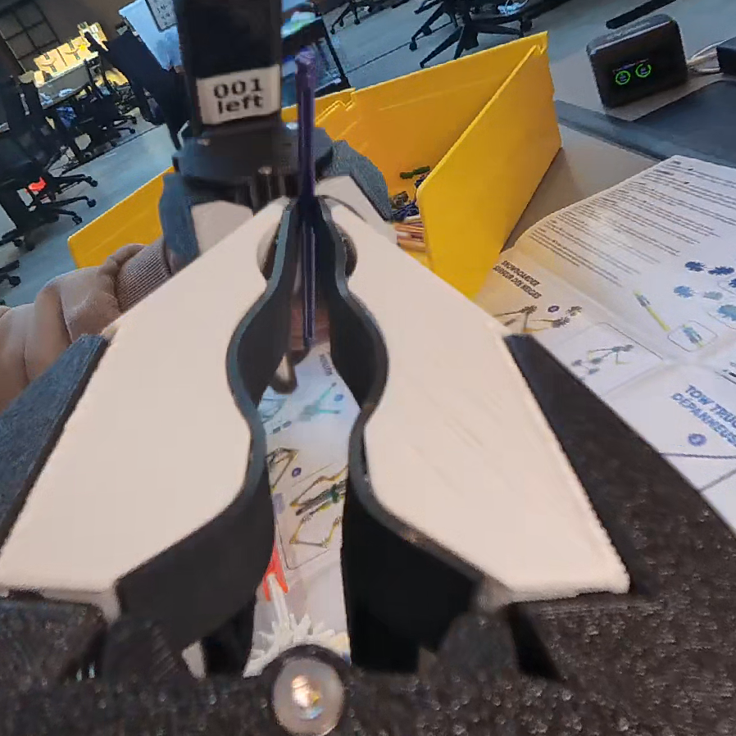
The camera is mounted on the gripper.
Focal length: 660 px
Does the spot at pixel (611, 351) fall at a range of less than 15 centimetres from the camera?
No.

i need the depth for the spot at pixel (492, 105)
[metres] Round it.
About 0.45 metres.

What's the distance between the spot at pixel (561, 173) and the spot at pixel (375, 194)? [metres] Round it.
About 0.34 metres.

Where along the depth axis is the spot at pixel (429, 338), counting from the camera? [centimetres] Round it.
About 10 centimetres.

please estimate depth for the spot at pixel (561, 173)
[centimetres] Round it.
About 56 centimetres.

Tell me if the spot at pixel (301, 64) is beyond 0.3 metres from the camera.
No.

